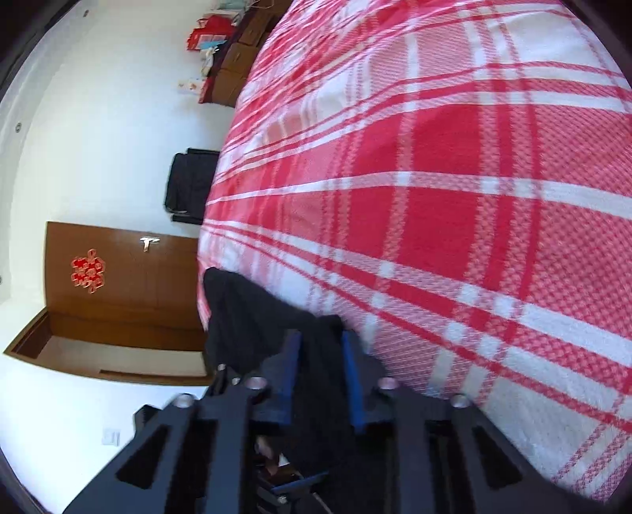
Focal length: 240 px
The brown wooden door @ x=118, y=285 appears at a camera distance of 149.9 cm.
The pants @ x=252, y=316 lies at a distance from the brown wooden door @ x=118, y=285 of about 206.8 cm.
From the black bag @ x=191, y=183 to the spot at pixel x=248, y=248 it is 182.0 cm.
The distance from the camera to the black bag @ x=191, y=183 is 165.9 cm.
The z-distance from the camera to the spot at pixel x=446, y=292 is 7.9 cm.
